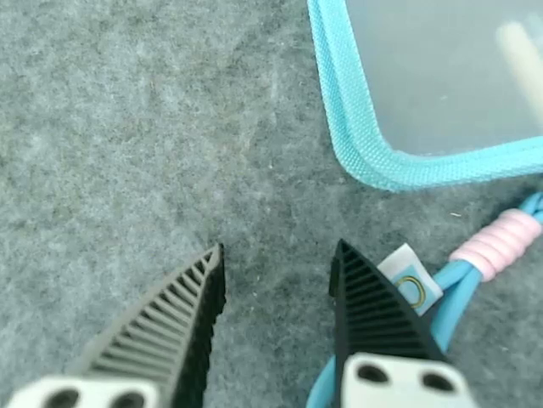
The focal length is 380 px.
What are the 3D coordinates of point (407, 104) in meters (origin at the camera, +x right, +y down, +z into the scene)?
(0.053, -0.040, 0.149)

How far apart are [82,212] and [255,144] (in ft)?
0.240

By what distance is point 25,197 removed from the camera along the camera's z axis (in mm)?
154

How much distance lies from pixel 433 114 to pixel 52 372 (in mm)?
172

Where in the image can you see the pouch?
(355,144)

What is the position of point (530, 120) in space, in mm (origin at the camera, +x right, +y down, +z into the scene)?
(99, -33, 145)

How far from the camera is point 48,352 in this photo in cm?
14.3

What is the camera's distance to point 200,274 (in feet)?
0.369

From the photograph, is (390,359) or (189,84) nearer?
(390,359)

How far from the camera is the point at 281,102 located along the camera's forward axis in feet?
0.504

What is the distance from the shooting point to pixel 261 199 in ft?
0.482

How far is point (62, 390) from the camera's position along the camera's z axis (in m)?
0.068

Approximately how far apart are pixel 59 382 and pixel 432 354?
7.7 cm

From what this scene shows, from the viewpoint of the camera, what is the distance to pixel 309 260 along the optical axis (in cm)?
14.2

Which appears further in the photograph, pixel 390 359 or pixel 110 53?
pixel 110 53

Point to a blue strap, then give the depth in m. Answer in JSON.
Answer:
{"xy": [457, 299], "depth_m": 0.129}

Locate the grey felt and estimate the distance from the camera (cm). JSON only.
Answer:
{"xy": [128, 127], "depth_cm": 15.6}

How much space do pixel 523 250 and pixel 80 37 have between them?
19.5cm

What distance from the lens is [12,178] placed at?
0.156 meters
